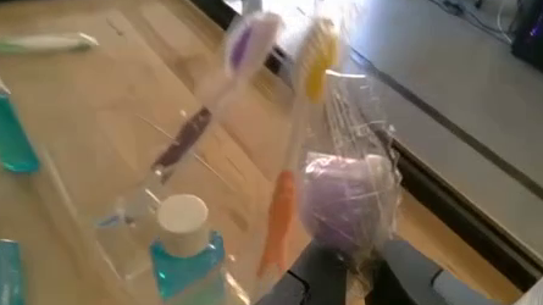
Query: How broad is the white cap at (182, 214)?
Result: About 2 centimeters across.
